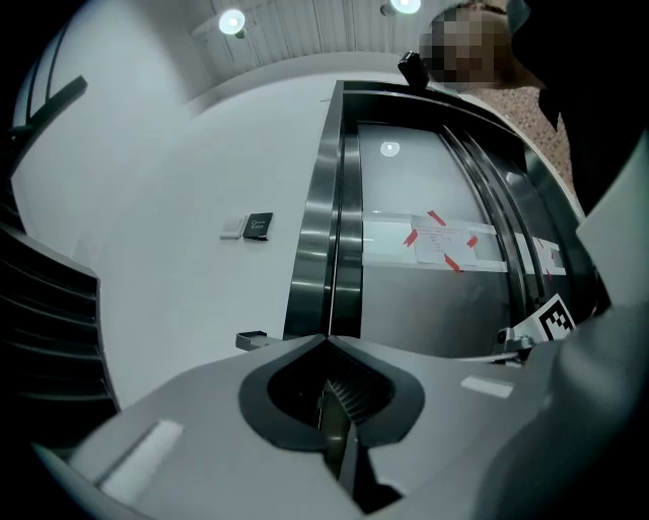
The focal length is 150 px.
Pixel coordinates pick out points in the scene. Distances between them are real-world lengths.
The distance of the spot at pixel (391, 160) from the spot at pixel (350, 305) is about 81.5 cm.
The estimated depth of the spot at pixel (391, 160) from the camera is 74.7 cm.
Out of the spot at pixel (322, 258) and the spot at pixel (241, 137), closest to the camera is the spot at pixel (322, 258).
